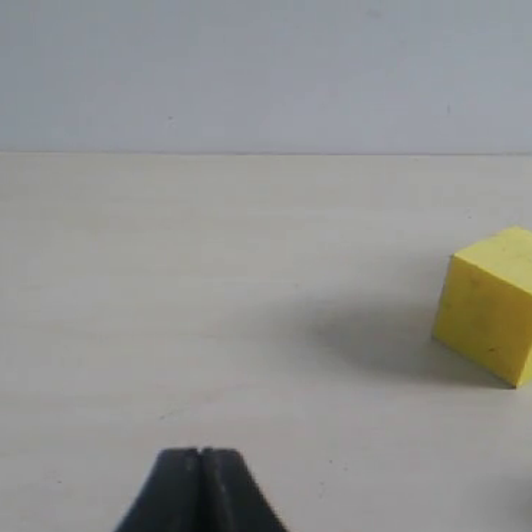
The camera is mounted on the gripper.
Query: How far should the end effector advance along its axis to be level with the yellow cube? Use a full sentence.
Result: Along where the gripper points, the separation between its tips and the yellow cube is 25.3 centimetres.
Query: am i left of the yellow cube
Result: yes
